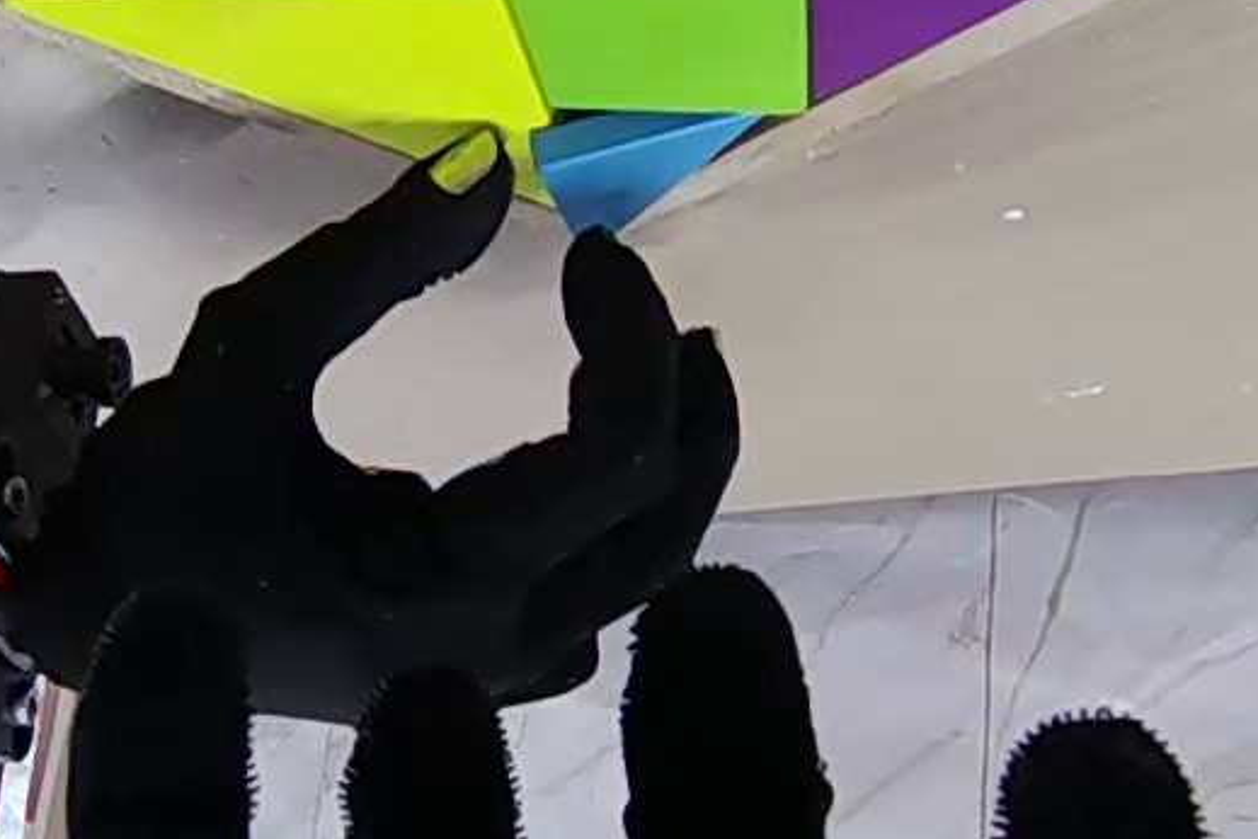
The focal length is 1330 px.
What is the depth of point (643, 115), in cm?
25.3
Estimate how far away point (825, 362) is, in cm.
41.3
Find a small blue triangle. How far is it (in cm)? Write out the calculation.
Position in the image: (614, 158)
Endpoints: (547, 188), (737, 140)
Size in pixels = sqrt((737 - 547)**2 + (188 - 140)**2) = 196 px
Real size ~ 4.2 cm
Distance = focal length * real size / size in pixels = 1330 * 4.2 / 196 = 28.5 cm
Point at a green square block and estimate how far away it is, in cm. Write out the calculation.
Position in the image: (655, 37)
Endpoints: (524, 37), (805, 28)
Size in pixels = sqrt((805 - 524)**2 + (37 - 28)**2) = 281 px
Real size ~ 4.8 cm
Distance = focal length * real size / size in pixels = 1330 * 4.8 / 281 = 22.7 cm
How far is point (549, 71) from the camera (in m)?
0.243
